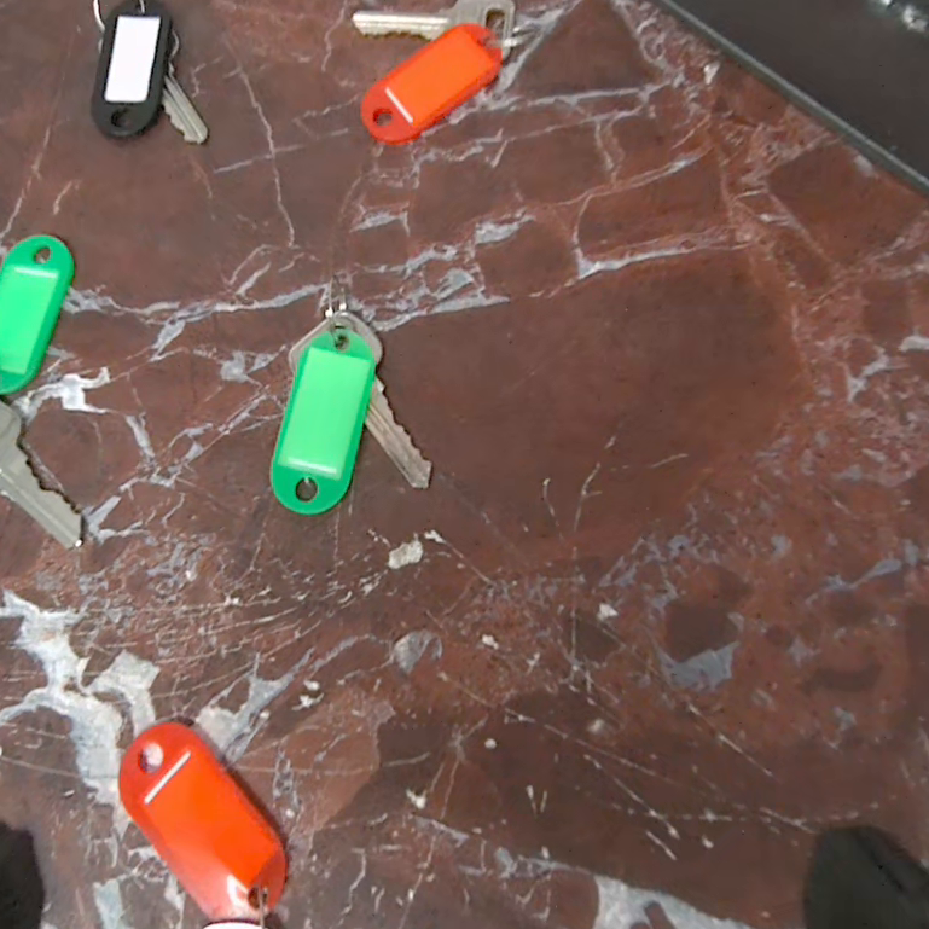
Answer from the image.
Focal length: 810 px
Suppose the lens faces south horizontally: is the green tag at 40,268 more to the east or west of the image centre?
East
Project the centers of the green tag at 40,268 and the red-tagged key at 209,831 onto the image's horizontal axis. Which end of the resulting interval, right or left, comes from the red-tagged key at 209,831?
Right
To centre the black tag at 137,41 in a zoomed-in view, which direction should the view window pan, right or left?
Left
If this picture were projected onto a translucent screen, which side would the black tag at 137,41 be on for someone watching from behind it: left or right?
Right
